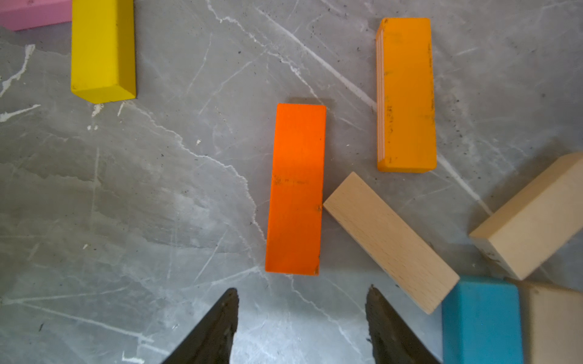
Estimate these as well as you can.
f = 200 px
Q1. Along the gripper's own up/down axis, how far is the deep orange bar from the gripper's pointing line? Answer in centimetres. Leave out the unit. Positive means up.
A1. 3.5

Q2. State the lateral offset of the deep orange bar with respect to the gripper tips. Answer in centimetres. Leave out the unit. Use signs: + is right.
A2. -0.2

Q3. Project the fingertip-to-deep orange bar vector onto the approach axis: how long is it? Answer in centimetres. Leave out the unit.
A3. 3.5

